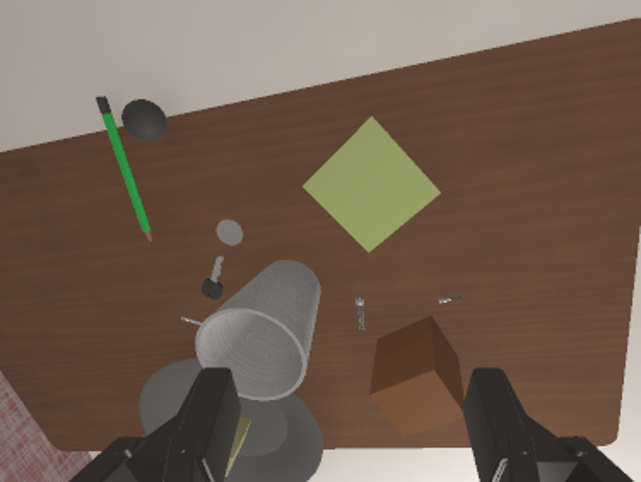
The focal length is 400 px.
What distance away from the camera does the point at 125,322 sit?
17.00 inches

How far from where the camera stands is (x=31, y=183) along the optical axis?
38.6 centimetres

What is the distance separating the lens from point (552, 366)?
1.120 ft

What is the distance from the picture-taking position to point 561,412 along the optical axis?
0.359 meters

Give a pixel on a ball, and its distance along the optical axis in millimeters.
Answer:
(144, 120), 306 millimeters

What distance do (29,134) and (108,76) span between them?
0.099 meters

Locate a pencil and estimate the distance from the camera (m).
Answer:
[123, 164], 0.349 m

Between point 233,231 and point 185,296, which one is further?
point 185,296

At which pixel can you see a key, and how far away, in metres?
(212, 284), 0.384 metres

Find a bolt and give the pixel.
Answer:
(361, 313)

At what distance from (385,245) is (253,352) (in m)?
0.141

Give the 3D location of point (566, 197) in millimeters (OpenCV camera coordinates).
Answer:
(185, -32, 284)

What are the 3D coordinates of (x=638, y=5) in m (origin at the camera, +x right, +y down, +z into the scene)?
(0.197, -0.145, 0.234)

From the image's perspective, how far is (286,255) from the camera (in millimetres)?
357

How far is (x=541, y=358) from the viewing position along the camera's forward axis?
0.341 meters

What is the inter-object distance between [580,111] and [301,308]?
240mm

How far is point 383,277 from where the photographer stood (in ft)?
1.130

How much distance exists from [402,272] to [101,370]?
36.7 cm

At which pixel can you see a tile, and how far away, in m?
[371,185], 0.312 m

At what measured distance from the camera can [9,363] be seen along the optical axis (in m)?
0.499

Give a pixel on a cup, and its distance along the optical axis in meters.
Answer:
[258,339], 0.342 meters
